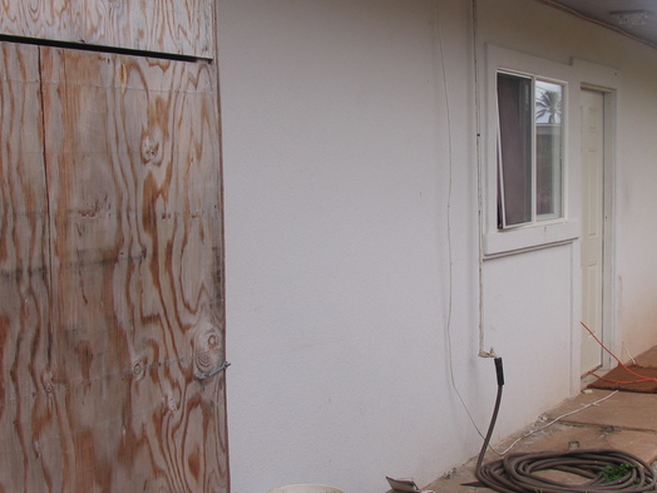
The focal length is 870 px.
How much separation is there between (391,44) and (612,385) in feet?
13.4

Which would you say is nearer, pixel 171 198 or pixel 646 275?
pixel 171 198

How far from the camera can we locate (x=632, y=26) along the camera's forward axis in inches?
301

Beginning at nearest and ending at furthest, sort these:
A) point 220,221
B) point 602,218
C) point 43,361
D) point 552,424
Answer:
point 43,361
point 220,221
point 552,424
point 602,218

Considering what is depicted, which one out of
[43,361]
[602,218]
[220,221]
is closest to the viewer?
[43,361]

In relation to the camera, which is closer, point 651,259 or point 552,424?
point 552,424

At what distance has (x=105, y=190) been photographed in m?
2.03

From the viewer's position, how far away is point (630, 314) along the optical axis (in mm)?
8292

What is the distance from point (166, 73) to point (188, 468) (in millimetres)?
992

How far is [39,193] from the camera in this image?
6.29 feet

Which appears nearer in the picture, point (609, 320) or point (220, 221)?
point (220, 221)

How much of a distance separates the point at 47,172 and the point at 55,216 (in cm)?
10

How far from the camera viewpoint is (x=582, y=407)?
6.70 metres

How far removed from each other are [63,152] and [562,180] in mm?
5308

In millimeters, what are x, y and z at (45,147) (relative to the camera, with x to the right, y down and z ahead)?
(-618, -217, 1925)

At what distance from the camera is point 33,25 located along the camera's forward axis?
1.90m

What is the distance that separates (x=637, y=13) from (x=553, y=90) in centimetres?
109

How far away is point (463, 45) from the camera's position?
534 centimetres

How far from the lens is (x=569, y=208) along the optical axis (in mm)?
6780

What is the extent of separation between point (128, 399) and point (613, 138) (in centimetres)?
657

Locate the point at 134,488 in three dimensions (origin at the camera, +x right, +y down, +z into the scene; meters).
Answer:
(-0.46, 0.58, 2.11)

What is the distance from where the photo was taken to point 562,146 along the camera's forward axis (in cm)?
663

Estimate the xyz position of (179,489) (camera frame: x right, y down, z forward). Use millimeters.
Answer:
(-373, 611, 2207)
